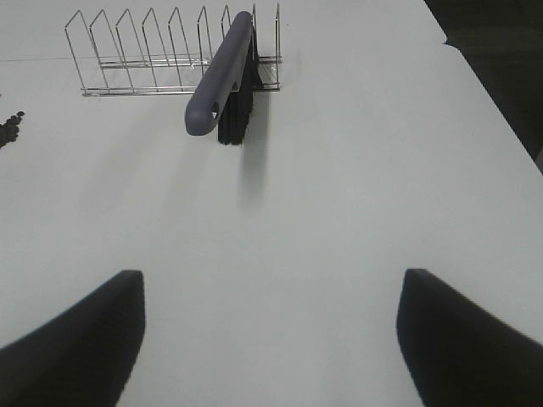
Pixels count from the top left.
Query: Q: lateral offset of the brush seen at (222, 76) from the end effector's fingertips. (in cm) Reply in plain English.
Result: The left-right offset of the brush seen at (222, 76) with respect to the end effector is 4.4 centimeters left.
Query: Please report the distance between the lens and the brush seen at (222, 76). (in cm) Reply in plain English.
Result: Seen from the camera, the brush seen at (222, 76) lies at a depth of 45.1 centimeters.
